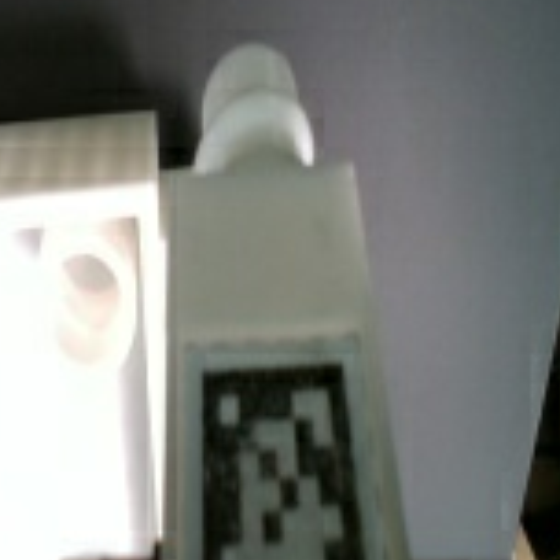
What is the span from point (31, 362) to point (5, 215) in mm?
60

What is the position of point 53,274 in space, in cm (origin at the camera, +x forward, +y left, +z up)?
(19.5, 7.8, 0.1)

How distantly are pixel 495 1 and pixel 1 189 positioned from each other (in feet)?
0.571

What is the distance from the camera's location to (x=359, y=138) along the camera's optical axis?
22.4 cm

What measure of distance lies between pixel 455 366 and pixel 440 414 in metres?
0.015

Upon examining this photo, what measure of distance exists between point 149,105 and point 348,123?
0.242 ft

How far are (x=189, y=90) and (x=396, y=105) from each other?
3.05 inches

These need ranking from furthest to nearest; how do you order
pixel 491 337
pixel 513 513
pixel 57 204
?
1. pixel 513 513
2. pixel 491 337
3. pixel 57 204

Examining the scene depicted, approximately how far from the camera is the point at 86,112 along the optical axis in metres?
0.199

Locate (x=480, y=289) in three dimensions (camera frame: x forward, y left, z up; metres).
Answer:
(0.256, -0.086, -0.002)

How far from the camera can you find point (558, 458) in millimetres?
1358

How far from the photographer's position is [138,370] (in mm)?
230

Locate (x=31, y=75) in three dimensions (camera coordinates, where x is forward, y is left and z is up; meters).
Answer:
(0.192, 0.084, 0.039)

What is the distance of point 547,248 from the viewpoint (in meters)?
0.258

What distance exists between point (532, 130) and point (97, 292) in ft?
0.568

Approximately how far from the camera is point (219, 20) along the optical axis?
19.9cm

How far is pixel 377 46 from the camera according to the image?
0.214m

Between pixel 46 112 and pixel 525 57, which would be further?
pixel 525 57

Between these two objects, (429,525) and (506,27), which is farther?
(429,525)

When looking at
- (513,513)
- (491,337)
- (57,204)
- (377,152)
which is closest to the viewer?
(57,204)

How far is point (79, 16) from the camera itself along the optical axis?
19.0 cm

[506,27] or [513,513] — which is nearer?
[506,27]

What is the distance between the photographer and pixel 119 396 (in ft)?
0.762
